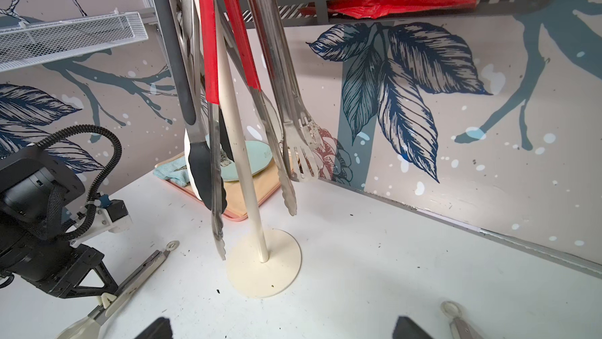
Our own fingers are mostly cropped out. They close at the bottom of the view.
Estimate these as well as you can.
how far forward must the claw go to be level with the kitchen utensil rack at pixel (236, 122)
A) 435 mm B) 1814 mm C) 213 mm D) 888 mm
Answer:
C
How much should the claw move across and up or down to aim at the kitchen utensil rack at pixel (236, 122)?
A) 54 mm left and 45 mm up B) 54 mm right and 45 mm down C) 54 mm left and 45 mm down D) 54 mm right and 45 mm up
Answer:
A
